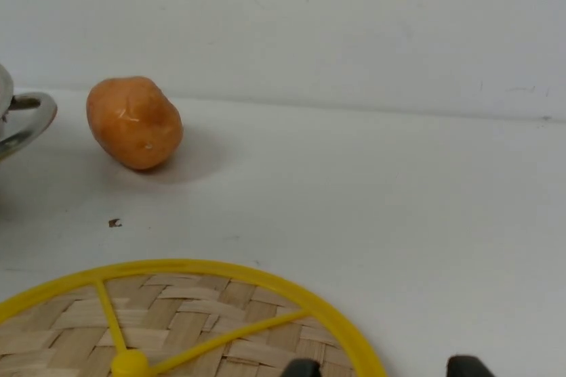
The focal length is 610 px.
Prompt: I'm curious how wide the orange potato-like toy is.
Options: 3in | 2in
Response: 3in

